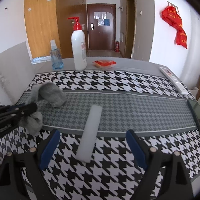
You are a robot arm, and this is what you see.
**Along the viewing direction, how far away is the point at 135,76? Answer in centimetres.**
30.3 centimetres

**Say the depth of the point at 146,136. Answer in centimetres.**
14.7 centimetres

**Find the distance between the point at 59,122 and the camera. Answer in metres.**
0.167 metres

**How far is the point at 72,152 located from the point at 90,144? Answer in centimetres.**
3.2 centimetres

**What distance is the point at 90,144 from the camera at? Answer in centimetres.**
13.0 centimetres

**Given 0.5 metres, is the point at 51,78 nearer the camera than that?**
yep

